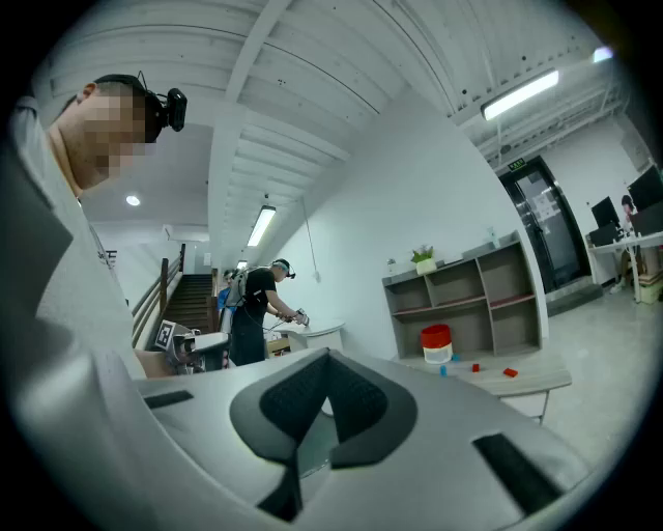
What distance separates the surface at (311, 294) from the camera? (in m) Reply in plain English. The surface at (311, 294) has a depth from the camera of 2.01m.
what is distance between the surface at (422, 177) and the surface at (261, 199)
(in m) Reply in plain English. A straight line from the surface at (422, 177) to the surface at (261, 199) would be 1.97m long.
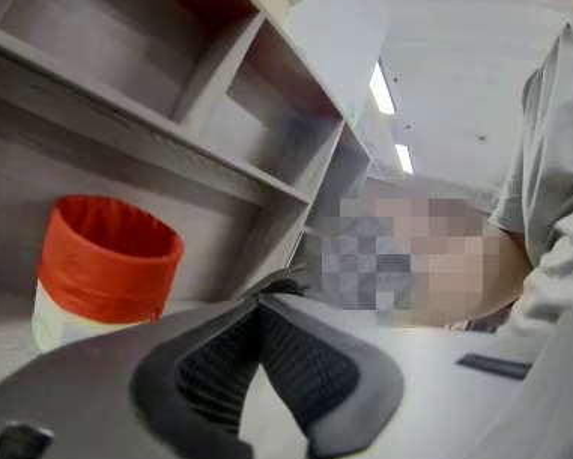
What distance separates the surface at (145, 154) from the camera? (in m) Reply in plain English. The surface at (145, 154) has a depth from the camera of 0.31m.
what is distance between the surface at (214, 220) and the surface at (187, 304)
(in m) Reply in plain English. A straight line from the surface at (214, 220) to the surface at (187, 304) would be 0.22m long.
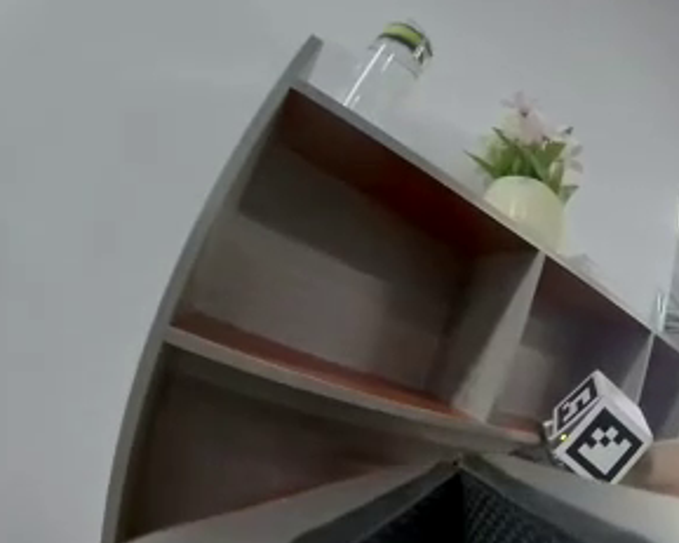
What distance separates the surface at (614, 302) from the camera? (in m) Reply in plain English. The surface at (614, 302) has a depth from the camera of 0.38m.
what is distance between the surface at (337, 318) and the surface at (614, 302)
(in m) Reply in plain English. A straight line from the surface at (337, 318) to the surface at (614, 302) would be 0.37m long.
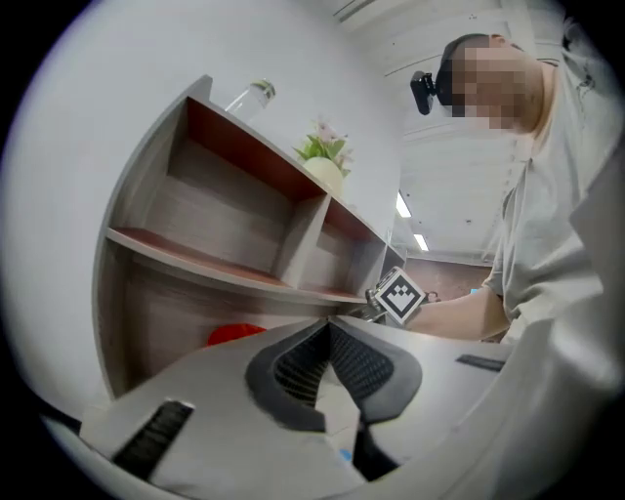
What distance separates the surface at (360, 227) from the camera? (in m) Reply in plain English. The surface at (360, 227) has a depth from the camera of 0.42m.
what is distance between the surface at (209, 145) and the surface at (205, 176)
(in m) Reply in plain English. A straight line from the surface at (209, 145) to the surface at (205, 176) would be 0.06m long.
